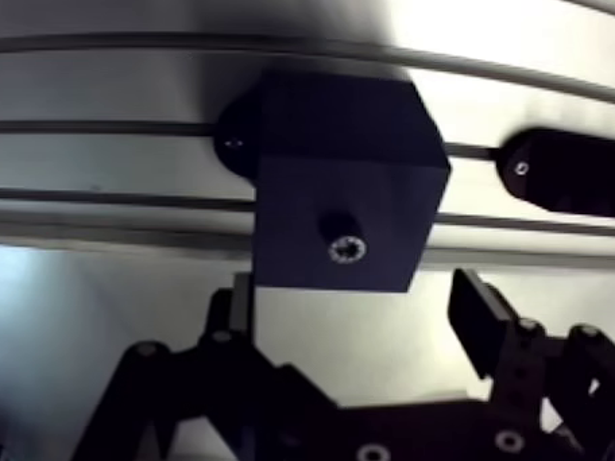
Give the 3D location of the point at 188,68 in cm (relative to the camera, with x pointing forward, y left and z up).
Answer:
(23.3, 5.6, 7.7)

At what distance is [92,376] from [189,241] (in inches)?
7.74

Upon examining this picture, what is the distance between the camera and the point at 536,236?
0.32m

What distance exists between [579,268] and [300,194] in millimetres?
243

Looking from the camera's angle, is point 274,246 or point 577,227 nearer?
point 274,246

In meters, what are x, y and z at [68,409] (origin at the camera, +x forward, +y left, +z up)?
(0.456, 0.237, -0.180)

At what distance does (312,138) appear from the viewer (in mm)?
198

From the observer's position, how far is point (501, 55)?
0.23 meters

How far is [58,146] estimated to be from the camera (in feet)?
0.85

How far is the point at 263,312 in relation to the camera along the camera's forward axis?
0.35 meters

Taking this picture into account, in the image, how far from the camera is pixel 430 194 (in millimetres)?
202

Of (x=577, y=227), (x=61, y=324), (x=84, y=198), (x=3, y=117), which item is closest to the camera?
(x=3, y=117)

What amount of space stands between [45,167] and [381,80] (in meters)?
0.19

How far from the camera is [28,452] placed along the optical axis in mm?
552

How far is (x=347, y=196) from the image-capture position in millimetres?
201

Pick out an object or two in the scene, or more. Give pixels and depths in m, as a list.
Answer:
- dark cube-shaped block (344, 175): 0.195 m
- small black oblong holder (572, 170): 0.254 m

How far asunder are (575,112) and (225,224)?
0.21m

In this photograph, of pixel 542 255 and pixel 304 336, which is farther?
pixel 304 336
